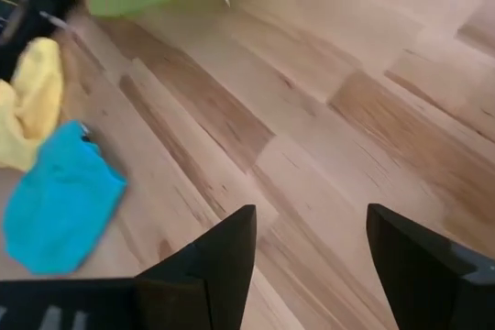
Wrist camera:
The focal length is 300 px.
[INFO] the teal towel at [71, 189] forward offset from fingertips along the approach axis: 19.8 cm
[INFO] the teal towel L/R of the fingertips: left
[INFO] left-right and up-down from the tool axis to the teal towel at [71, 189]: left: 24.7 cm, down: 8.1 cm
